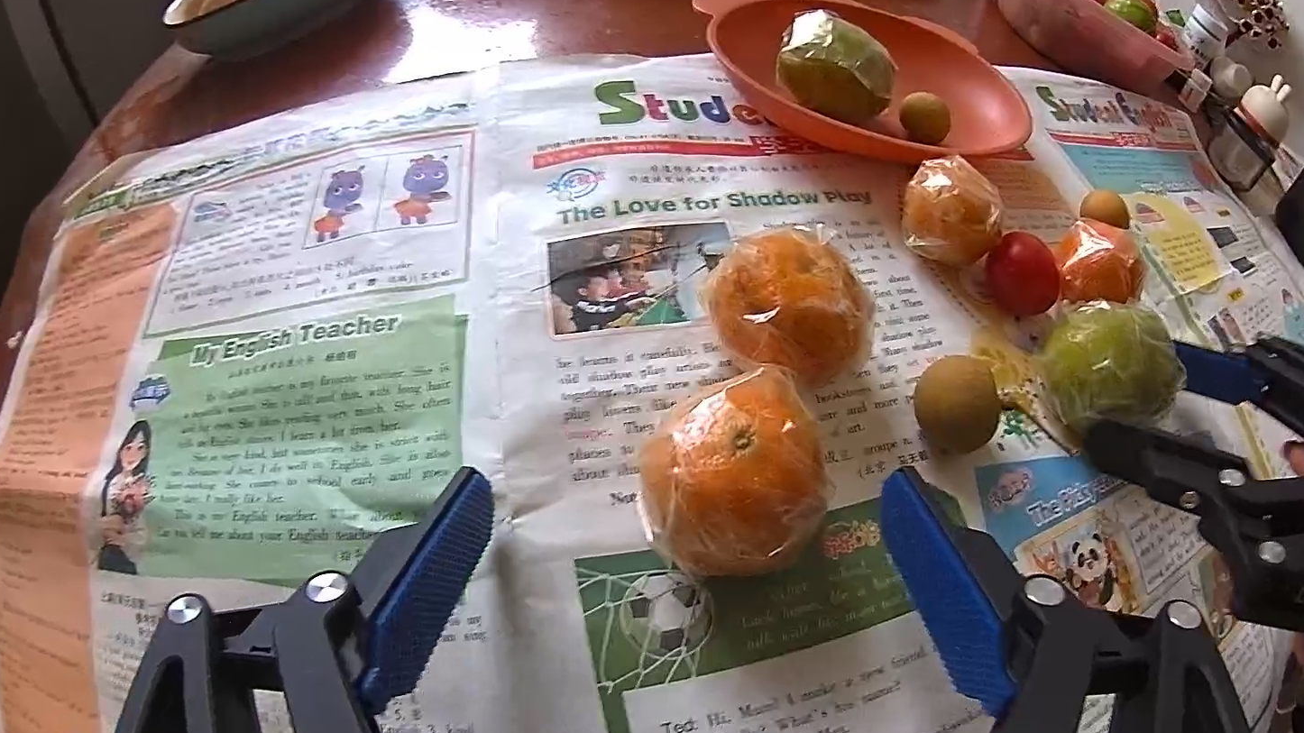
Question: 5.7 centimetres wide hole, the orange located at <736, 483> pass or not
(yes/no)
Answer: yes

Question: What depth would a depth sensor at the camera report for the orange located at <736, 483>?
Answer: 9.9 centimetres

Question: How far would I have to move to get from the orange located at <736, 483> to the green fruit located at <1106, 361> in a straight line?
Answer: 11.9 centimetres

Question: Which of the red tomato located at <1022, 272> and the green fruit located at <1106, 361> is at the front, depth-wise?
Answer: the green fruit

